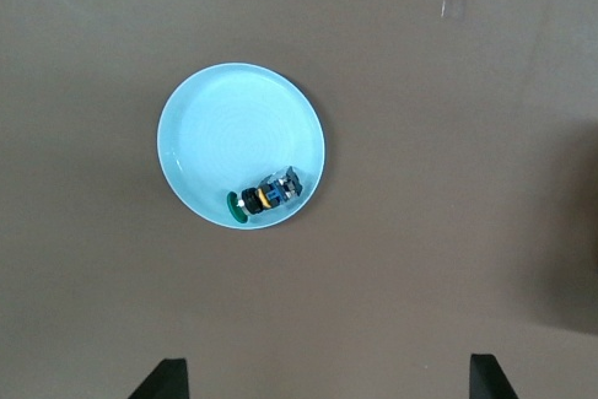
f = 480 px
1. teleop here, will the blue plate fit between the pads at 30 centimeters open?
yes
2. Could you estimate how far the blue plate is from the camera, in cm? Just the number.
53.0
